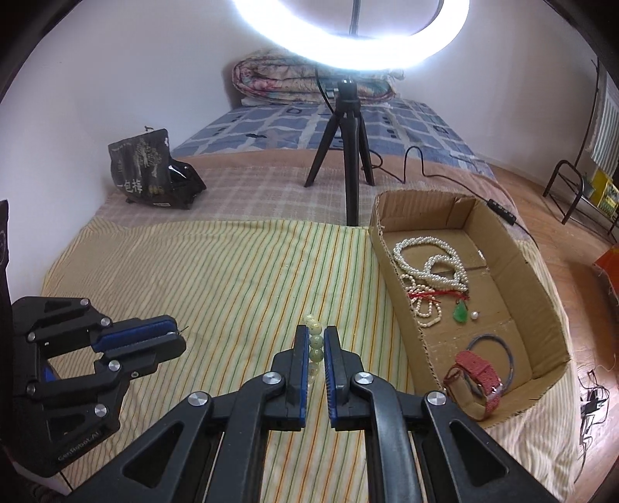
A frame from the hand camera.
Is point (117, 286) or is point (228, 105) the farther one from the camera?
Answer:
Point (228, 105).
Give me the range from the camera to point (133, 201). (Unit: centimeters)
Answer:
About 39.8 cm.
Please determine how far apart point (164, 164) and point (133, 201) are. (Unit: centimeters)
Answer:
About 18.2 cm.
Of point (390, 84) and point (359, 438), which sits deeper in the scene?
Answer:
Point (390, 84).
